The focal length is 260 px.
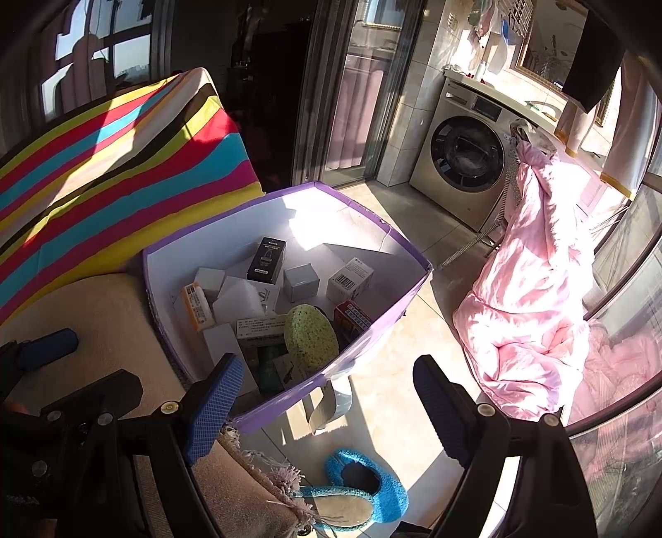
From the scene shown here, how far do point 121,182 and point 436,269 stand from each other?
123.6 cm

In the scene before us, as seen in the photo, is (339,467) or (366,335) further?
(339,467)

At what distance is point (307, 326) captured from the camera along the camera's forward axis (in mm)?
276

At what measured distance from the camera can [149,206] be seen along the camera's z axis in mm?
262

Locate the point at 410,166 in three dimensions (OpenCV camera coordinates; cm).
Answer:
(57.3, -80.8, 152.5)

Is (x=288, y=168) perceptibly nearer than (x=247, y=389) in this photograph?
No

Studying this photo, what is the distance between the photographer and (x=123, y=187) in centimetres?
28.4

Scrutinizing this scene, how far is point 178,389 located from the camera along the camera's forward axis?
6.47 inches

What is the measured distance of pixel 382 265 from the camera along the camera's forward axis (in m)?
0.391

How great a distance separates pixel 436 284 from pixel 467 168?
79.0 centimetres

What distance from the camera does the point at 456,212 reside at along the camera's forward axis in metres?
1.441

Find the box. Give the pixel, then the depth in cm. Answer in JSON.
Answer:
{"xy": [372, 335], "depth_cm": 26.2}

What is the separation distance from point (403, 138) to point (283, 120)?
0.717 meters

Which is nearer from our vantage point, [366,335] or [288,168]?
[366,335]

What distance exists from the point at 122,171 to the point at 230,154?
227 millimetres

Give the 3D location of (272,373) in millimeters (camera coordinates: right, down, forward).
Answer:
(-62, 101, 283)

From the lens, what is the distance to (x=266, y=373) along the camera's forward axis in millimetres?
283

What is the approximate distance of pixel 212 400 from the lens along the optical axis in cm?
8.2
